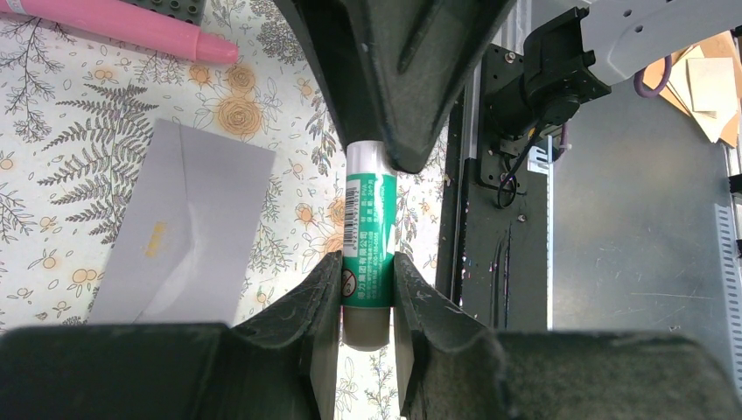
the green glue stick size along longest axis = 0.074 metres
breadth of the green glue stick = 0.018 metres
